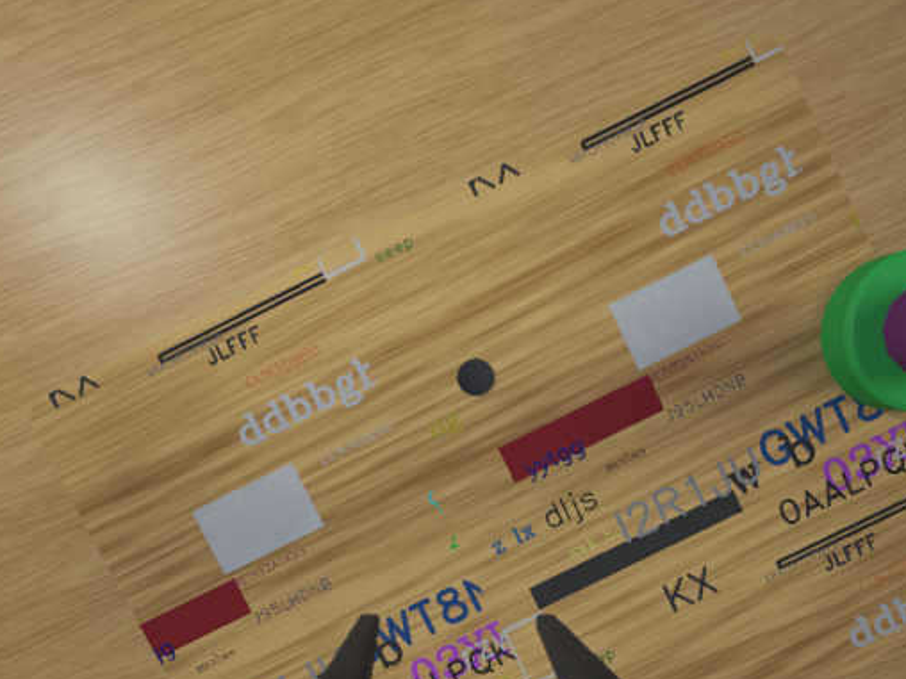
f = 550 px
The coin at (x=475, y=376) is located 7.7in from the end effector's fingertips.
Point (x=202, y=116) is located 12.1in from the end effector's fingertips.
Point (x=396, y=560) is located 7.5in from the end effector's fingertips.
